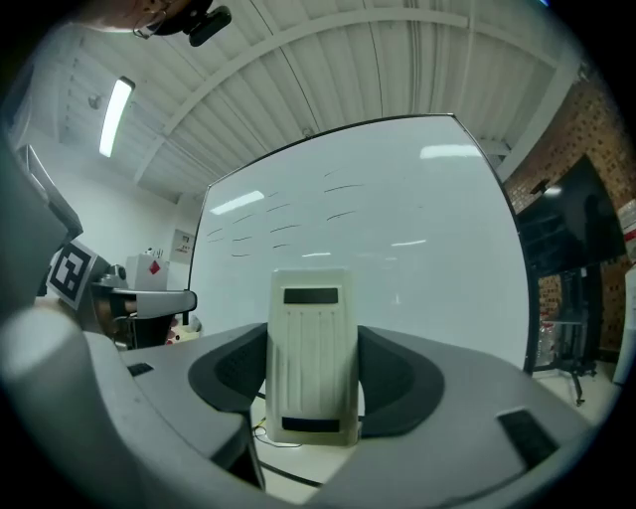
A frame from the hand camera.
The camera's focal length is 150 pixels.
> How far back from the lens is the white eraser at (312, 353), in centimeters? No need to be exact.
Approx. 7 centimeters.
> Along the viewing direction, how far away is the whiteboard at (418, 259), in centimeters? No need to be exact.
Approx. 29 centimeters.
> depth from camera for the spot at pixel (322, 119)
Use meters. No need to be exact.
Approx. 1.26 meters.
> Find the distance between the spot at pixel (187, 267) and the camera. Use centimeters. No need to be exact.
Approx. 215 centimeters.
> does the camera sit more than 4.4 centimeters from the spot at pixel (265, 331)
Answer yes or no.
Yes.
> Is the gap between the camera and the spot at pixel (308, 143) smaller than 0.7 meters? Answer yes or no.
Yes.
